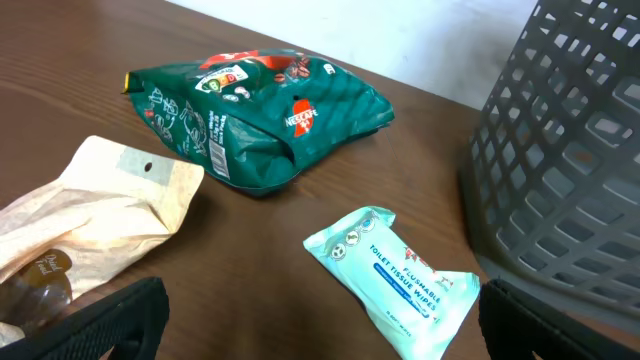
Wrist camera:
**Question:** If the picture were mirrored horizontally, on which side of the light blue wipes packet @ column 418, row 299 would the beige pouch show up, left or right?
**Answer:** Right.

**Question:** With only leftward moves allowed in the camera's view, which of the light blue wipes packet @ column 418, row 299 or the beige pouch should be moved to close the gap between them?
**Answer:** The light blue wipes packet.

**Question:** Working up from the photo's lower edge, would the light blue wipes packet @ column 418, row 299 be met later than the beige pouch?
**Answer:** No.

